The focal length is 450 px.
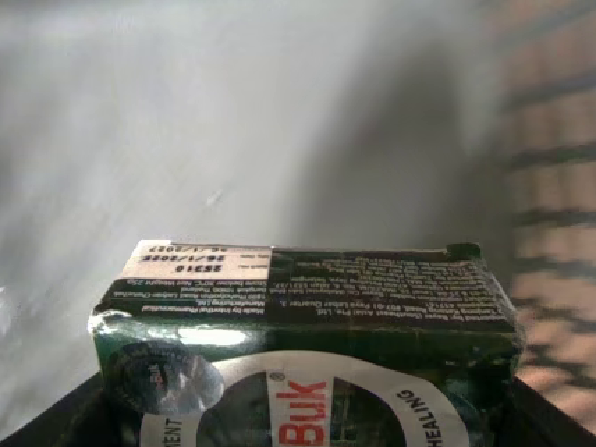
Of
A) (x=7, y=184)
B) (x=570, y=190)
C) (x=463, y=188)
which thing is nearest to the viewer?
(x=7, y=184)

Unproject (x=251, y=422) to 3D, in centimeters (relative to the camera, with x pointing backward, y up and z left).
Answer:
(-7.0, -3.1, 0.7)

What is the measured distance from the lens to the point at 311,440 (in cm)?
7.1

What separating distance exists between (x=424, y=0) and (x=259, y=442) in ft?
0.88

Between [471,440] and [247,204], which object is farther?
[247,204]

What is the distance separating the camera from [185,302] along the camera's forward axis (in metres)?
0.07

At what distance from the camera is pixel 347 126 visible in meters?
0.26

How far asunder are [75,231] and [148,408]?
0.614 ft

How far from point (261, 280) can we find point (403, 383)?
0.03 metres

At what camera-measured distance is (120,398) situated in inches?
2.76

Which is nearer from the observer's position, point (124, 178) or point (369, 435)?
point (369, 435)

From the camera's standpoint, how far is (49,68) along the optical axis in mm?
224

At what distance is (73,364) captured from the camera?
234 millimetres

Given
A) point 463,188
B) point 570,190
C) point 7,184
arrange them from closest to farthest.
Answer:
point 7,184 → point 570,190 → point 463,188

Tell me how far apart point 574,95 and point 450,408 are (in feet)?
0.71

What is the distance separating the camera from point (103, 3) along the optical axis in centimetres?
22.5

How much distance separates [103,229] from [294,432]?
0.20m

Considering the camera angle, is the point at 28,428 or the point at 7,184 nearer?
the point at 28,428

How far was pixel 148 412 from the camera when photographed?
71 millimetres

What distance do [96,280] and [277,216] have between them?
0.334ft

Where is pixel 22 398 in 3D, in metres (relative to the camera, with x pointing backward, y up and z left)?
(-0.229, -0.090, 0.141)

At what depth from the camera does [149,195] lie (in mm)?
239

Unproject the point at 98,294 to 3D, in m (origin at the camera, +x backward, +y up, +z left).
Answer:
(-0.236, -0.037, 0.105)
